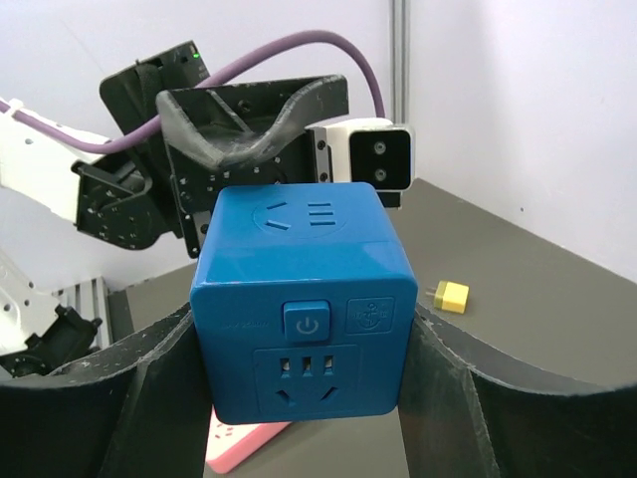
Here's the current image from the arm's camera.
Which has the lower depth value, the spot at pixel (183, 47) or the spot at pixel (515, 203)? I'd say the spot at pixel (183, 47).
Let me know the depth of the spot at pixel (277, 398). Estimated at 11.6 cm.
the depth at the spot at pixel (236, 217)? Around 12.3 cm.
what is distance of the spot at pixel (53, 86) to the camera Its depth is about 60.5 cm.
